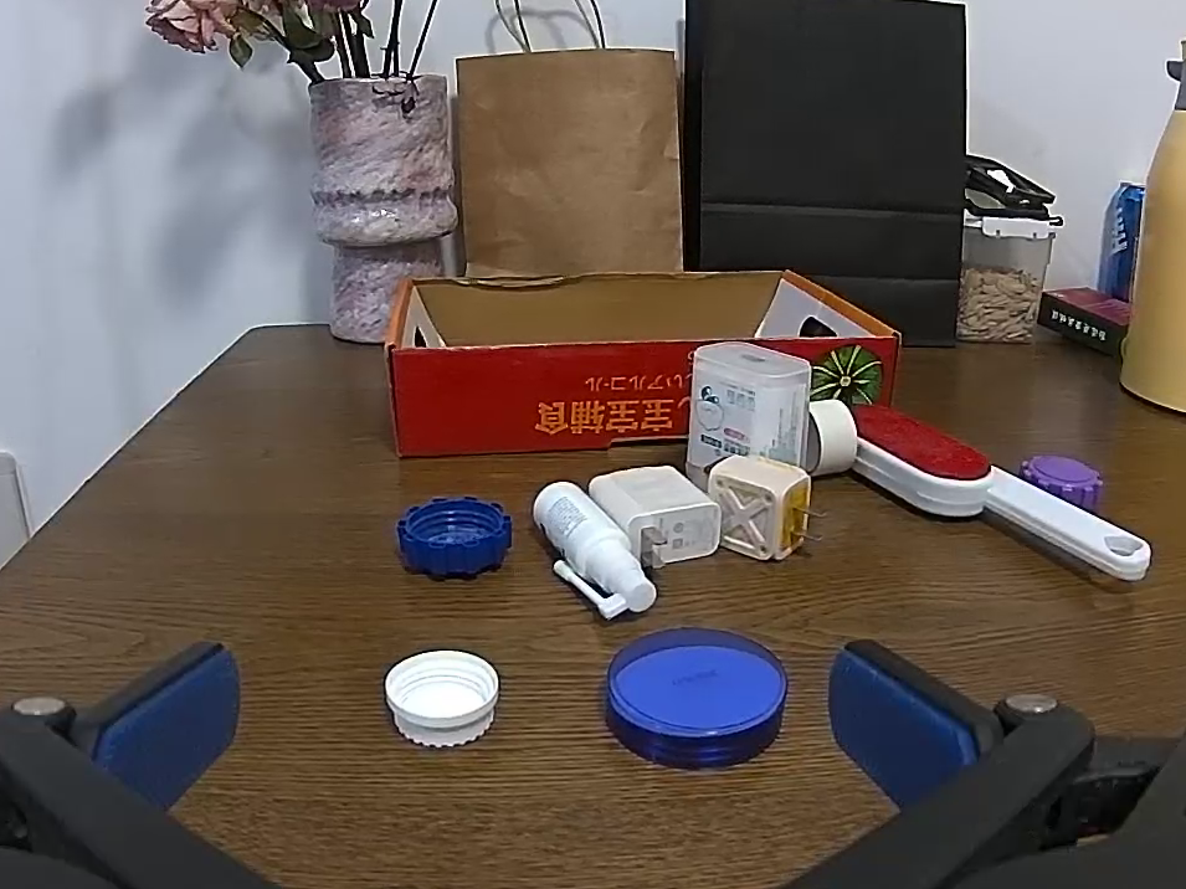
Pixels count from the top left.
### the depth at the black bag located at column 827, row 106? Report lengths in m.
The black bag located at column 827, row 106 sits about 0.762 metres away.

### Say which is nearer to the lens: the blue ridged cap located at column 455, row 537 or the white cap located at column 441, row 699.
the white cap

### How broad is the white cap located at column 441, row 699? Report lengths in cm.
About 3.9 centimetres across.

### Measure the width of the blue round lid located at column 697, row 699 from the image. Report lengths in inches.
Probably around 2.5 inches.

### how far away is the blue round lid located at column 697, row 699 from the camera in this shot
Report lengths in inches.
Close to 12.5 inches.

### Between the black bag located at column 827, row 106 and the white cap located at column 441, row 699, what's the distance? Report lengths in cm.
Roughly 65.3 centimetres in a straight line.

